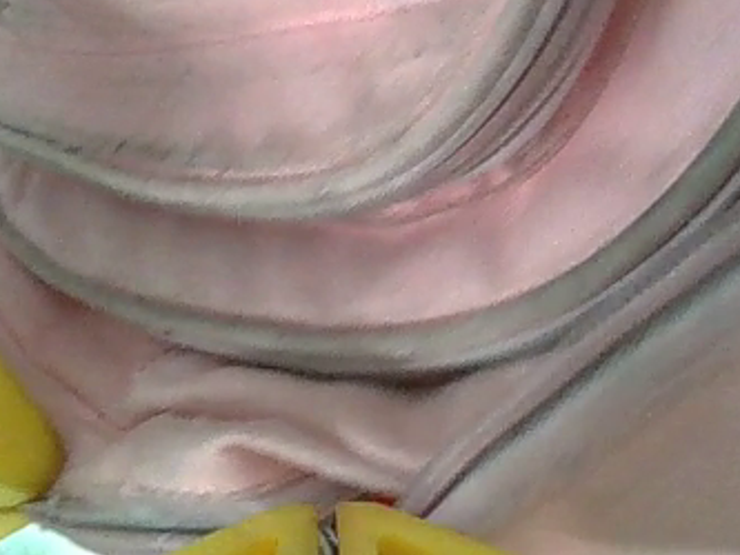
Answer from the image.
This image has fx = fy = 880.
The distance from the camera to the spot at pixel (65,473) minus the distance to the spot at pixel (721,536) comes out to 4 cm.
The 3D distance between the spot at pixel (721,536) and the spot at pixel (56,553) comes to 60 cm.
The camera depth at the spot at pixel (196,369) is 15 cm.
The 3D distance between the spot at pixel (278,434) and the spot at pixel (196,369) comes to 2 cm.
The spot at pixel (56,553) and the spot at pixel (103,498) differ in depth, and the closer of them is the spot at pixel (103,498).
